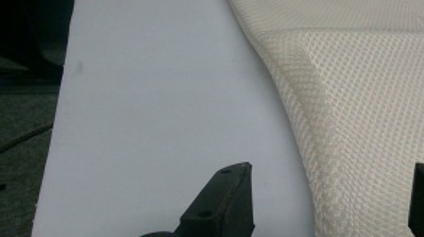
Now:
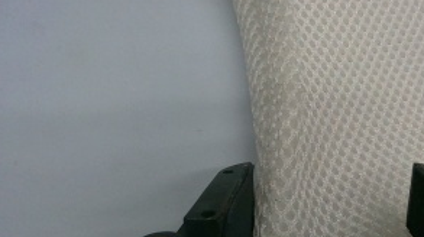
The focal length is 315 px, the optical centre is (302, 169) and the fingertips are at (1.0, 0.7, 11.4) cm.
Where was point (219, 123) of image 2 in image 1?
[278, 180]
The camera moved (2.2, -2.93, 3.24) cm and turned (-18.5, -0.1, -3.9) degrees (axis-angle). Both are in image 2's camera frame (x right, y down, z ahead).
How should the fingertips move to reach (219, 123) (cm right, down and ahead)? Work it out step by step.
Same point in image 1: (278, 180)
Lens distortion: small
With the camera's turn undone = (278, 180) rotated by (18.5, 0.1, 3.9) degrees = (280, 74)
Parallax in x = 280 − 219 = 61 px
Pixels from centre = 280 − 302 = -22 px
Depth = (focal length × move right − pixels from centre × move ahead) ÷ parallax = (315 × 2.2 − (-22) × 3.24) ÷ 61 = (693 − (-71.28)) ÷ 61 = 764.28 ÷ 61 = 12.5 cm
Right of the camera = (x − centre x) × depth ÷ focal length = (219 − 302) × 12.5 ÷ 315 = -3.3 cm
Down from the camera = (y − centre y) × depth ÷ focal length = (123 − 169) × 12.5 ÷ 315 = -1.8 cm
From the fingertips = (right, down, depth) − fingertips = (-3.3, -1.8, 12.5) − (1.0, 0.7, 11.4) = (-4.3, -2.5, 1.1) cm
Between the fingers? no
